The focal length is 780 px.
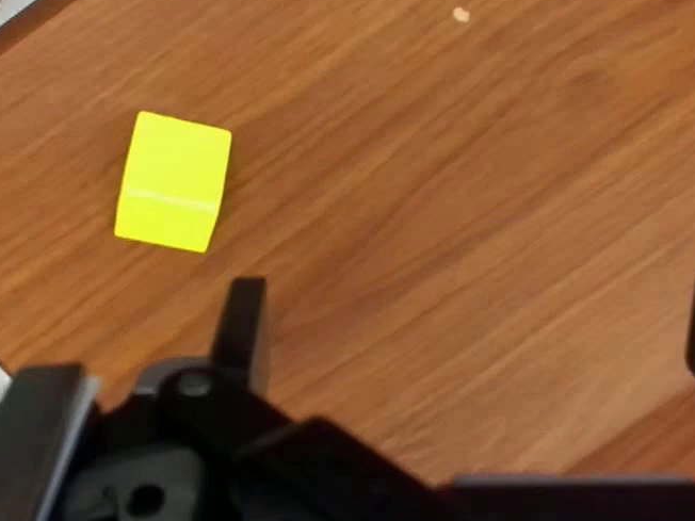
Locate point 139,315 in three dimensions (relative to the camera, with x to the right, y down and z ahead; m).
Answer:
(-0.070, 0.018, 0.263)

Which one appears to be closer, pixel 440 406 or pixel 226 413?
pixel 226 413

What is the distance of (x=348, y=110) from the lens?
25.2cm

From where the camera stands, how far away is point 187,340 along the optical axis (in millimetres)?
268

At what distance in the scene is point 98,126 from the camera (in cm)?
24.2

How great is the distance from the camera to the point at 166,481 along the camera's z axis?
0.116 metres

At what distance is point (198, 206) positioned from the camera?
0.802ft

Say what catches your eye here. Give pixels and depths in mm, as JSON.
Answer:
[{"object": "block", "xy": [174, 181], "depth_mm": 241}]

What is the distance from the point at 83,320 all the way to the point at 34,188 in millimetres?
46

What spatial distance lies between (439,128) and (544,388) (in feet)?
0.355

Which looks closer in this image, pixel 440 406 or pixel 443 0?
pixel 443 0

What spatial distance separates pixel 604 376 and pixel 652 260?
48 millimetres

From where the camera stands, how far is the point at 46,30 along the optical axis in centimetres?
23.1

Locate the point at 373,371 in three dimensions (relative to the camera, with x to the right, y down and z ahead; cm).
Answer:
(0.9, 4.0, 28.3)

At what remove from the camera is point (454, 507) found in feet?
0.274

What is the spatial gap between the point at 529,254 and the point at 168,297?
0.414ft

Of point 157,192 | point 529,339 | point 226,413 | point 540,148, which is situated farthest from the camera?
point 529,339

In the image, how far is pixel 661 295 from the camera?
0.292 meters
